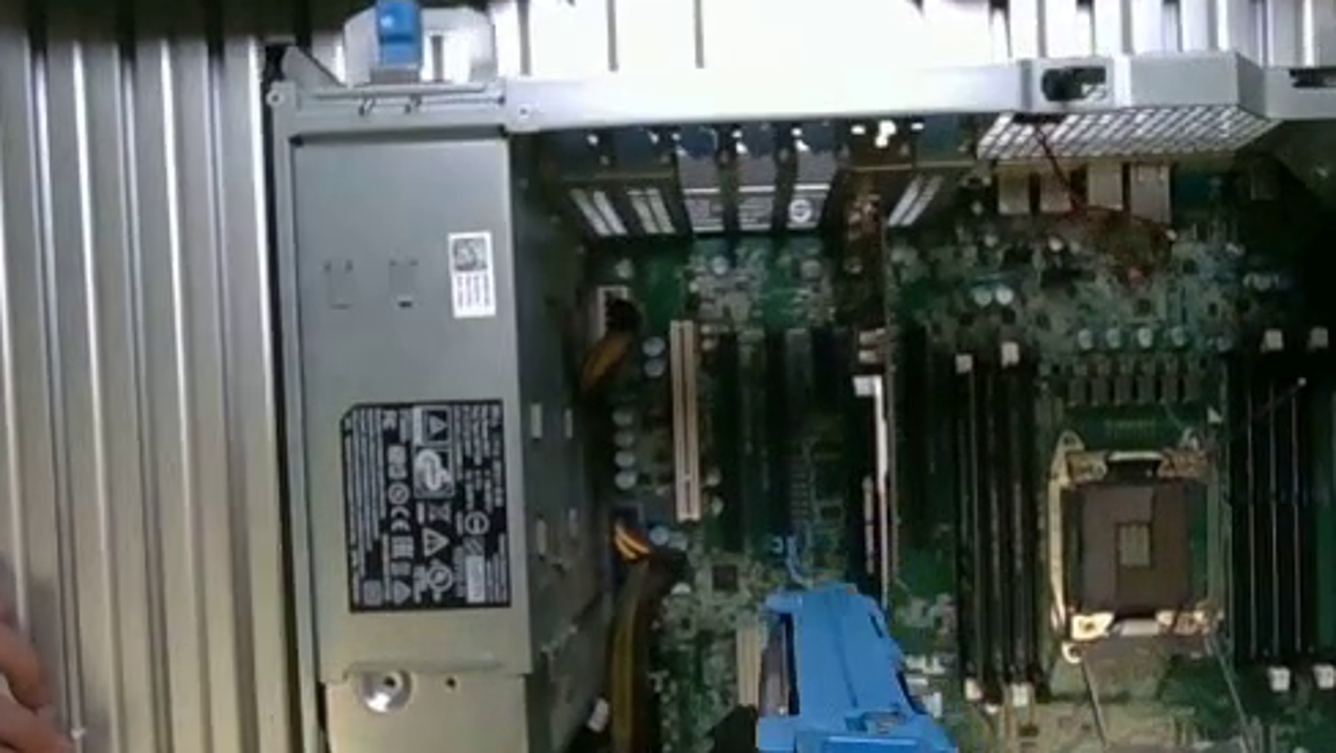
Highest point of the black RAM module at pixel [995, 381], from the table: 3.0 cm
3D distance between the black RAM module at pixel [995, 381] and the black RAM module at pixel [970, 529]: 6.6 cm
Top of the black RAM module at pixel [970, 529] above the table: 3.9 cm
